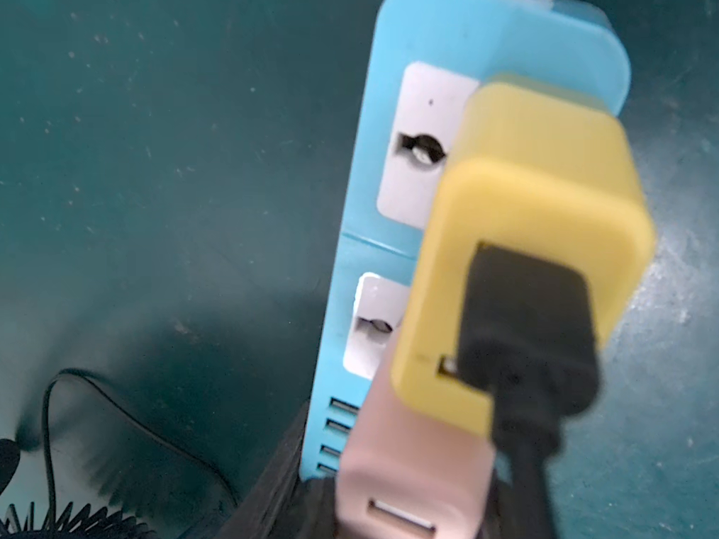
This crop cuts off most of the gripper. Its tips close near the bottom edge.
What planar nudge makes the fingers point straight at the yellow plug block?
right by 0.020 m, up by 0.064 m
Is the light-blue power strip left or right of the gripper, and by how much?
right by 0.010 m
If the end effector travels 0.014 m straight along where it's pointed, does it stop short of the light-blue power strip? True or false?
true
